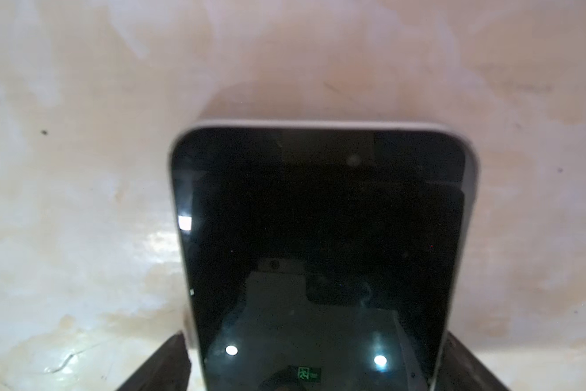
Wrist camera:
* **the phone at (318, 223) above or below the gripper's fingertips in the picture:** above
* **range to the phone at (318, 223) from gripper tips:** 1.8 in
